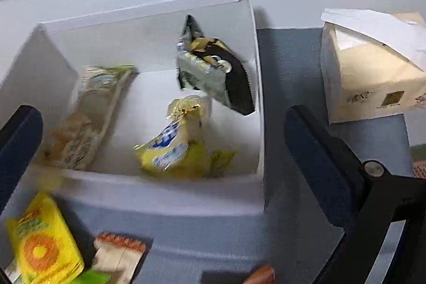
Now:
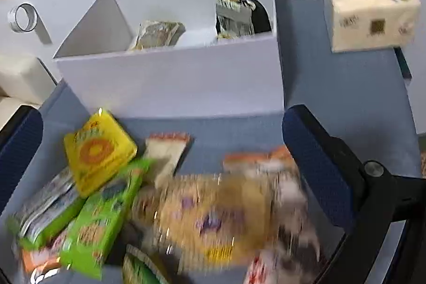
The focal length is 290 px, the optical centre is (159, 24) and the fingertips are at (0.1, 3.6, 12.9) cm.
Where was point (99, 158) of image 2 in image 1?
[45, 262]
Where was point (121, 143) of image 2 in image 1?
[66, 247]
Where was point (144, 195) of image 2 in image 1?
out of view
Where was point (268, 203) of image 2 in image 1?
out of view
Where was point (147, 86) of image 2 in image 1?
[92, 180]
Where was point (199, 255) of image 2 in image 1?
out of view
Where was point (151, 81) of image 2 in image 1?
[96, 178]
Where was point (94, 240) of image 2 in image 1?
out of view
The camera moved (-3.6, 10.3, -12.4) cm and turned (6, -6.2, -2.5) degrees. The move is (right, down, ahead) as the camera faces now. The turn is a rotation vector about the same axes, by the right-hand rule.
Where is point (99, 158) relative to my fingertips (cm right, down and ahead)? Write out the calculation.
In image 1: (45, 262)
Lens distortion: too large to triangulate
Depth by eye ~ 31.7 cm
Right of the camera ~ -7.2 cm
Down from the camera ~ 16.0 cm
Offset = (right, down, depth) - fingertips = (-7.2, 16.0, 31.7) - (0.1, 3.6, 12.9) = (-7.3, 12.4, 18.8) cm
Would closing now pinch that exact spot? no
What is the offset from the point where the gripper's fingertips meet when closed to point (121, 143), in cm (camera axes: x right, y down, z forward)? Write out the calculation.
In image 1: (66, 247)
Lens distortion: too large to triangulate
Depth by eye ~ 32.7 cm
Right of the camera ~ -4.6 cm
Down from the camera ~ 14.3 cm
Offset = (right, down, depth) - fingertips = (-4.6, 14.3, 32.7) - (0.1, 3.6, 12.9) = (-4.7, 10.7, 19.8) cm
Would closing now pinch that exact spot? no
